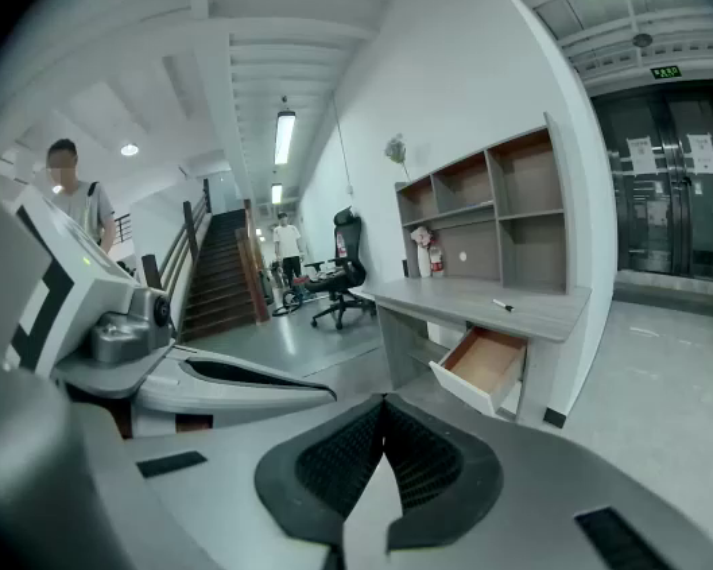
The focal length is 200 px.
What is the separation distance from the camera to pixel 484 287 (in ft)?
2.426

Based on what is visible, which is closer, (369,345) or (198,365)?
(198,365)

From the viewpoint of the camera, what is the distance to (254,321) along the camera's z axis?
2838mm

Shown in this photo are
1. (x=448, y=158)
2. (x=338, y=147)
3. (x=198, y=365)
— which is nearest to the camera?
(x=198, y=365)

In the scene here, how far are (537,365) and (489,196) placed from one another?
0.733m

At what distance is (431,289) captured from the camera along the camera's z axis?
2.946ft

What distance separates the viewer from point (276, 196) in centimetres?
425.5

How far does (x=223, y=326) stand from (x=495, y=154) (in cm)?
345.3

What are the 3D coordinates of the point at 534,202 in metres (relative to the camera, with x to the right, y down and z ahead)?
(0.673, -0.332, 0.586)

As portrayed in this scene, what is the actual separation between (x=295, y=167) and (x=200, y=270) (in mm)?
2750

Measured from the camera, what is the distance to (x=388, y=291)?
1028 mm

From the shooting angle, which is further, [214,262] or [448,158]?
[214,262]

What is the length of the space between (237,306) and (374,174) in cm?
264.9

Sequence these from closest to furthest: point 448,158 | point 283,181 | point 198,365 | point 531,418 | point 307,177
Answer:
1. point 198,365
2. point 531,418
3. point 448,158
4. point 307,177
5. point 283,181

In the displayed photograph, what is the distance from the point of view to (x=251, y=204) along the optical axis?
439.0 centimetres

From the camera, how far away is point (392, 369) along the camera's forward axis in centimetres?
124.1

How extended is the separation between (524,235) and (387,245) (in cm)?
113.5

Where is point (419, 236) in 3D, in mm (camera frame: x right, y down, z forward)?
(368, -290, 1147)

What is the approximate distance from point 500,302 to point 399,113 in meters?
1.356

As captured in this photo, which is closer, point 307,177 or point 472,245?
point 472,245

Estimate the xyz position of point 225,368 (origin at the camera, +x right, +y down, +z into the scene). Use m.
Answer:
(-0.084, 0.051, 0.114)

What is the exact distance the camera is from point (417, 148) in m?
1.097

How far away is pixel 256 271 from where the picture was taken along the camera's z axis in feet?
9.153
